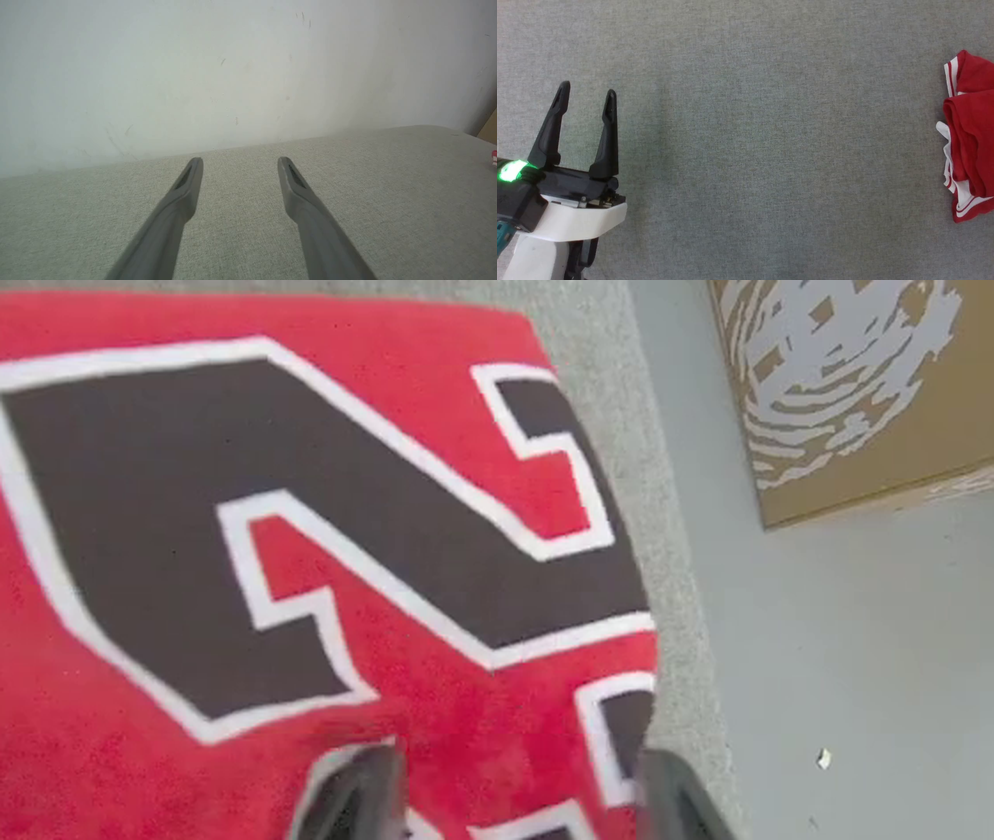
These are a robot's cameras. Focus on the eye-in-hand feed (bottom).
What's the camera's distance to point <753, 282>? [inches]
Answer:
Looks like 26.8 in.
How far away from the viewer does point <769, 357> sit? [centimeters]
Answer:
It's roughly 67.0 cm from the lens.
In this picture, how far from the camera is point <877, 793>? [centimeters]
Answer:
About 70.1 cm from the camera.
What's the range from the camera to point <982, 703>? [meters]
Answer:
About 0.798 m.
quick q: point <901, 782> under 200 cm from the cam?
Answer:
Yep.
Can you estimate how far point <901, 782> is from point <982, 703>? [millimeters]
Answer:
147 mm
